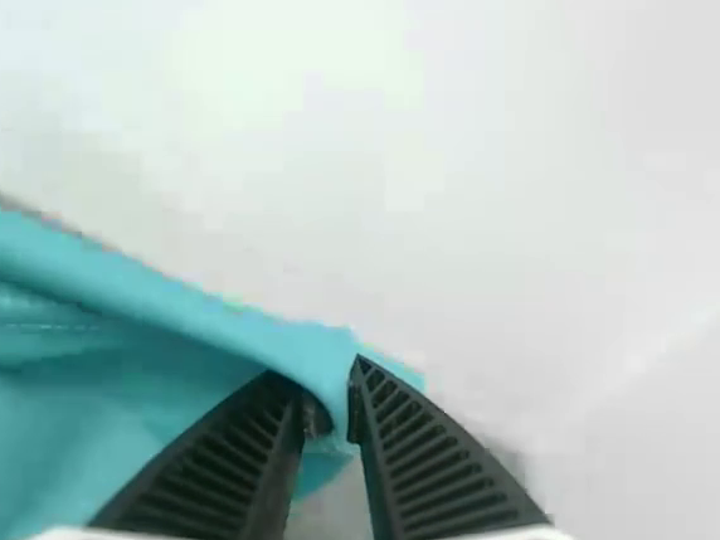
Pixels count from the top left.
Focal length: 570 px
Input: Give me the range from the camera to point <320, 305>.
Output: 61.4 centimeters.
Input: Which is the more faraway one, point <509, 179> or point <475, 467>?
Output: Point <509, 179>.
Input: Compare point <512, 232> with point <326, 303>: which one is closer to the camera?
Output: Point <512, 232>.
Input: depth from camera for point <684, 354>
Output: 54.9 centimeters.
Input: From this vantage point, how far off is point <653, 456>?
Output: 56.7 centimeters.
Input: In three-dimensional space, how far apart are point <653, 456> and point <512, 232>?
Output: 27.5 centimeters.
